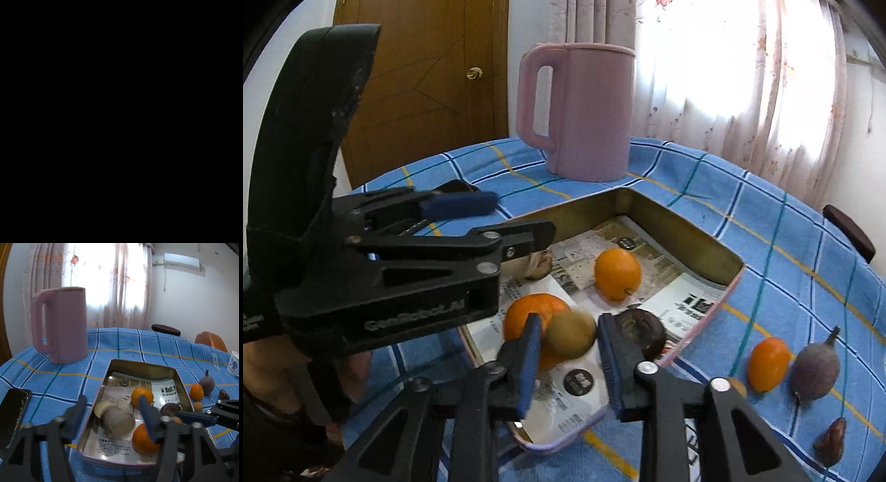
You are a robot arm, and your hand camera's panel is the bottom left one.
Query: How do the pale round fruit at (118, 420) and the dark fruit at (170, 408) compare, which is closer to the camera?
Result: The pale round fruit
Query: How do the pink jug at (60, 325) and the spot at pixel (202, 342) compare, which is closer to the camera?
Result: The pink jug at (60, 325)
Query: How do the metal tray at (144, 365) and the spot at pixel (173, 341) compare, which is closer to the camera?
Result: The metal tray at (144, 365)
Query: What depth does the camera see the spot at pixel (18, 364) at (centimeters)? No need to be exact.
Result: About 22cm
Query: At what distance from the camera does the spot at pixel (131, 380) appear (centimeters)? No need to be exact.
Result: About 25cm
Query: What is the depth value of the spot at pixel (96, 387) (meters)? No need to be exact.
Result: About 0.22m
